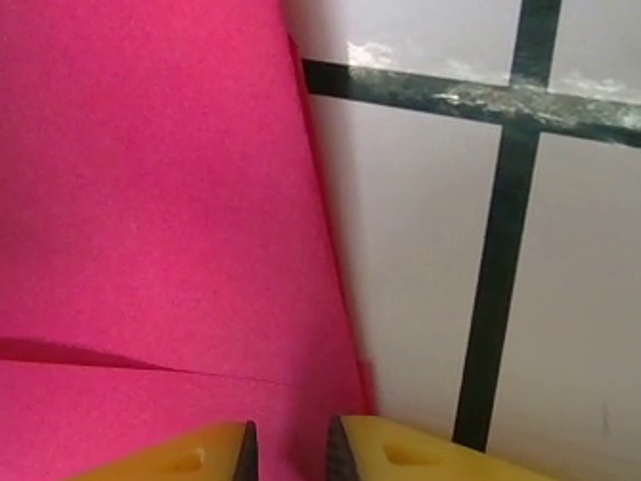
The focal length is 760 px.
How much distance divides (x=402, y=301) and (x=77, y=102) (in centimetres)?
5.4

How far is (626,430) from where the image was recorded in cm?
7.9

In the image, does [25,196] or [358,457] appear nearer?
[358,457]

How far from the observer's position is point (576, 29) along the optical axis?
0.240 ft

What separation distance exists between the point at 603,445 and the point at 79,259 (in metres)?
0.074

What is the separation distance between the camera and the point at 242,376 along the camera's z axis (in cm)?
10.0

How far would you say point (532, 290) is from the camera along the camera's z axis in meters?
0.081

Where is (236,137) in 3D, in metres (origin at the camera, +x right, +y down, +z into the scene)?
(-0.011, -0.013, 0.093)

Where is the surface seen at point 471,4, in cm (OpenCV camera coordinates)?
(1.6, -2.5, 7.8)

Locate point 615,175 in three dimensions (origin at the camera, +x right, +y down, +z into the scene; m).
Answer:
(0.028, -0.006, 0.074)

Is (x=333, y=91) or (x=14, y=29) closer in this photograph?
(x=333, y=91)

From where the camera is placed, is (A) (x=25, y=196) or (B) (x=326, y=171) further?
(A) (x=25, y=196)

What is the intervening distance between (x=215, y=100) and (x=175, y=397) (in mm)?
42

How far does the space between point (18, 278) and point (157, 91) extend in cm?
4.3

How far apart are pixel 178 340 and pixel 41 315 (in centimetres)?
2.8

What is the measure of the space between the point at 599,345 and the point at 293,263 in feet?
0.116

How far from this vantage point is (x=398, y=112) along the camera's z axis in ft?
0.278

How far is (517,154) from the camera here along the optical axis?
0.258ft

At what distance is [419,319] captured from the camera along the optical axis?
8.8cm

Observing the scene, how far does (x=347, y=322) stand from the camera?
0.093 meters

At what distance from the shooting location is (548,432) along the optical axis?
8.3 centimetres
